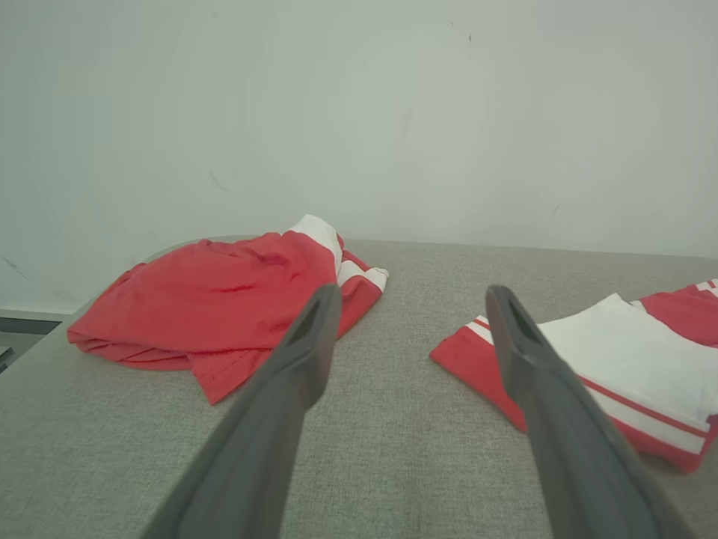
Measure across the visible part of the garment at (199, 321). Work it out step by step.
Real span: about 19.7 cm
Edge pixels: (121, 363), (343, 244)
Apparent span = sqrt((343 - 121)^2 + (363 - 244)^2) = 252 px
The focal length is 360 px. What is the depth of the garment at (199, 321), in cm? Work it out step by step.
Distance from the camera = focal length * real span / apparent span = 360 * 19.7 / 252 = 28.1 cm
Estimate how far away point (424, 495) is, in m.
0.194
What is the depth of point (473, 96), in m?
0.555
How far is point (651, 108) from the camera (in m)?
0.556
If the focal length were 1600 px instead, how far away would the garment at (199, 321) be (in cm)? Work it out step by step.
Distance from the camera = focal length * real span / apparent span = 1600 * 19.7 / 252 = 125.1 cm
